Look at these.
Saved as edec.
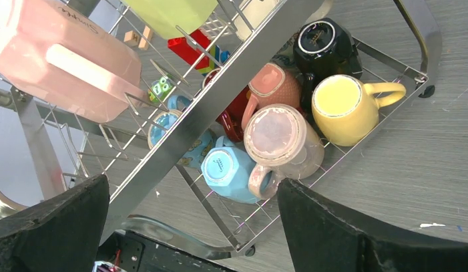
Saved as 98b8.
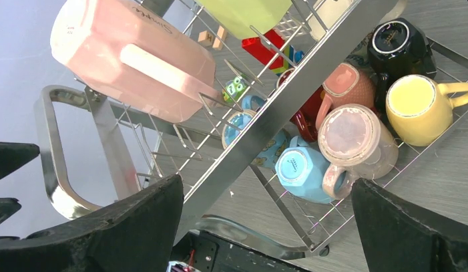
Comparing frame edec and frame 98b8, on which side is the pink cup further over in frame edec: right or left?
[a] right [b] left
b
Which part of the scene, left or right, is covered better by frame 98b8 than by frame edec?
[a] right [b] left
b
